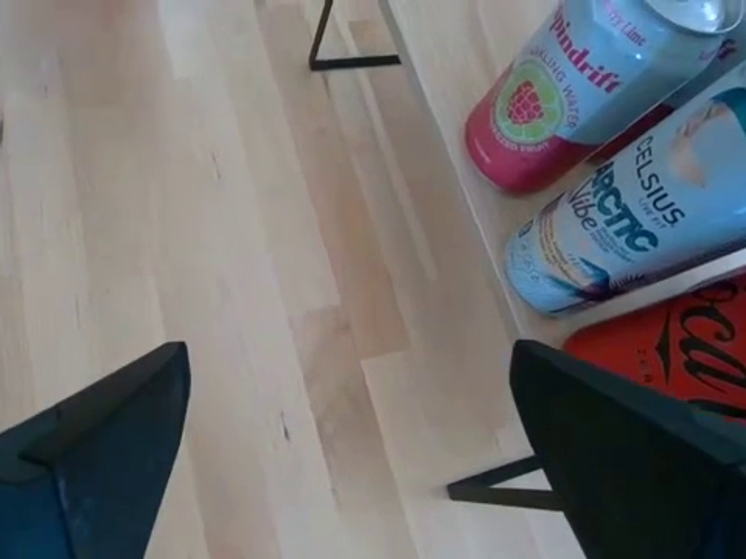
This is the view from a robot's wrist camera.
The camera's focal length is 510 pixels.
1. distance from fingertips to the red can @ (704,347)?
15.6 cm.
